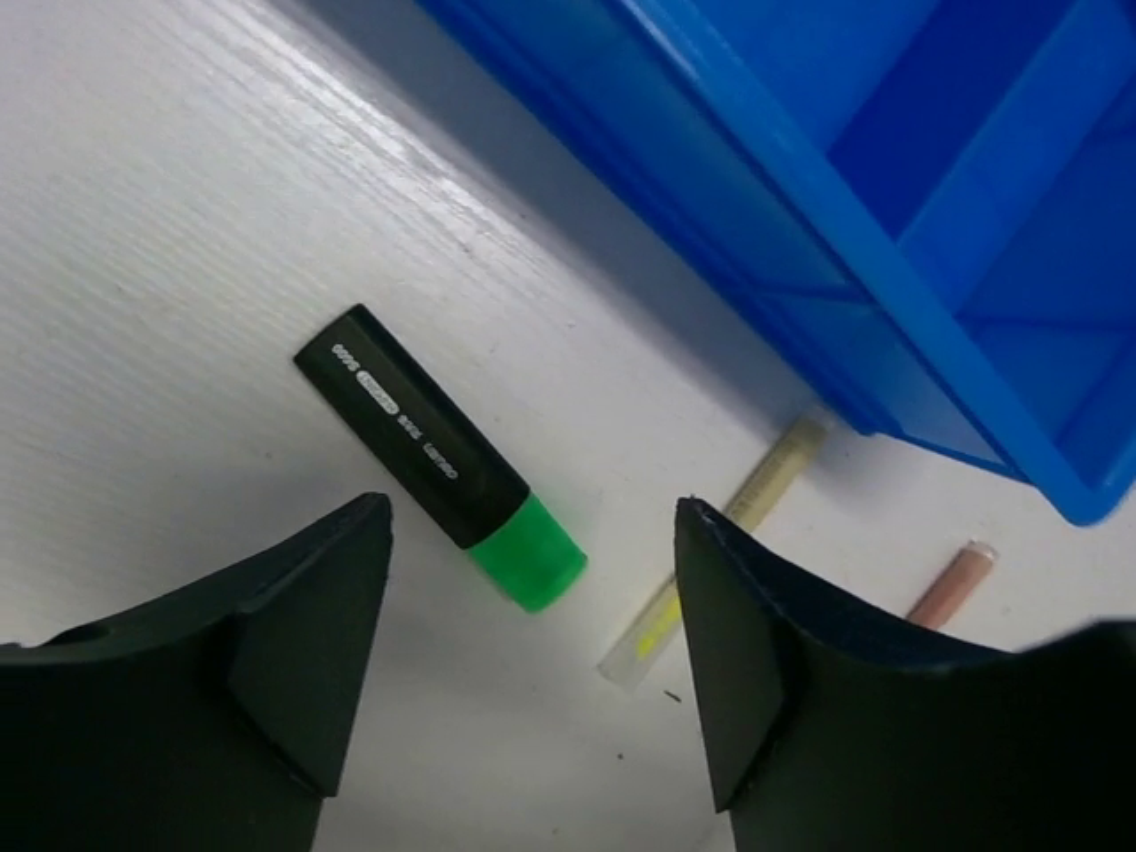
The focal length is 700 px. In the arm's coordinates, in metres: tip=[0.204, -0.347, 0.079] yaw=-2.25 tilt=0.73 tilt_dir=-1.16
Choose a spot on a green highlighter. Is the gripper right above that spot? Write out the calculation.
Green highlighter: at (435, 458)
Going straight down, the gripper lands at: (467, 450)
Gap right in the picture ≈ -0.009 m
Gap up in the picture ≈ -0.002 m
Picture right, in the arm's axes = (cos(yaw), sin(yaw)) = (cos(-2.25), sin(-2.25)) = (-0.628, -0.778)
Picture up, in the arm's axes = (-sin(yaw), cos(yaw)) = (0.778, -0.628)
Move = gap right × picture right + gap up × picture up = -0.009 × (-0.628, -0.778) + (-0.002) × (0.778, -0.628) = (0.004, 0.008) m
Target = tip + move = (0.204, -0.347) + (0.004, 0.008) = (0.208, -0.339) m
Length of the move = √(0.004² + 0.008²) = 0.009 m
Lined up (within 0.02 m)? 0.009 < 0.02, so yes
